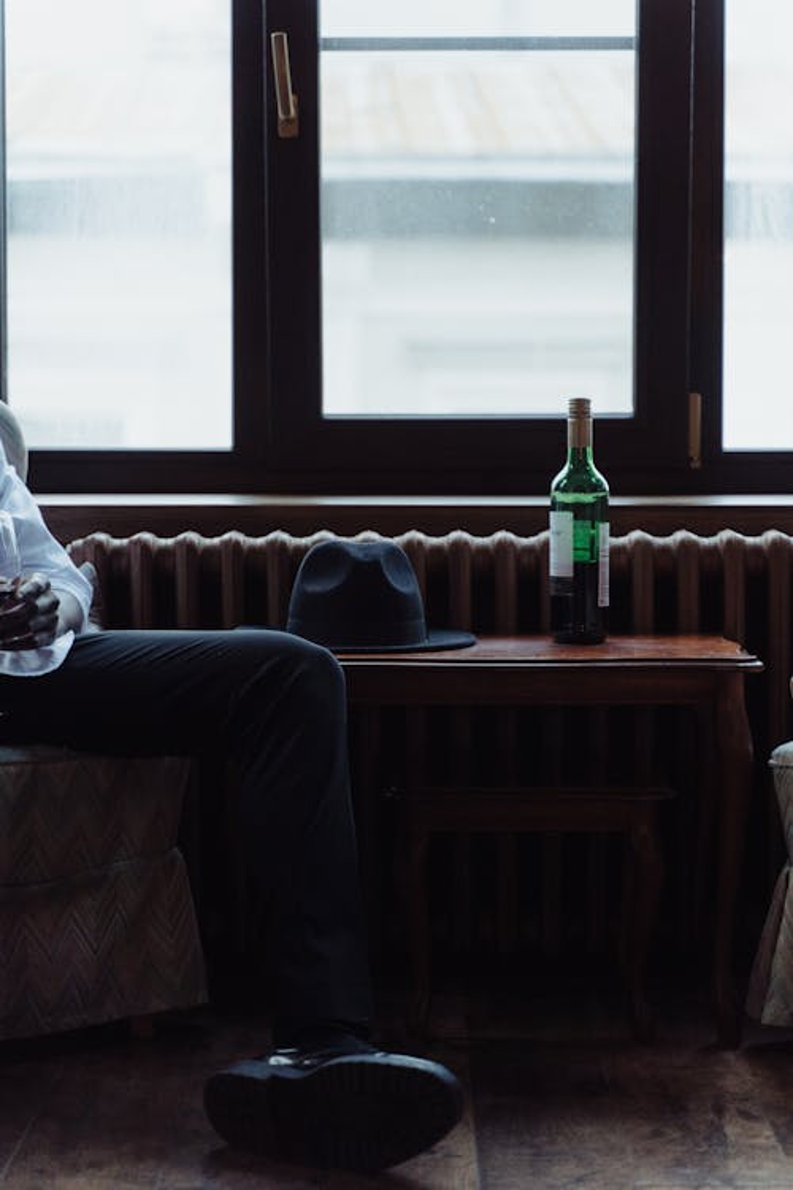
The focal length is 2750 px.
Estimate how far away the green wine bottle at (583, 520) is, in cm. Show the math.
Endpoints: (580, 397), (578, 643)
True size ~ 35.1 cm
Size in pixels = sqrt((580 - 578)**2 + (643 - 397)**2) = 246 px
Depth = focal length * true size / size in pixels = 2750 * 35.1 / 246 = 392.4 cm
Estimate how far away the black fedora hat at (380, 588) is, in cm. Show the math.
Endpoints: (289, 632), (469, 633)
True size ~ 25.1 cm
Size in pixels = sqrt((469 - 289)**2 + (633 - 632)**2) = 180 px
Depth = focal length * true size / size in pixels = 2750 * 25.1 / 180 = 383.5 cm
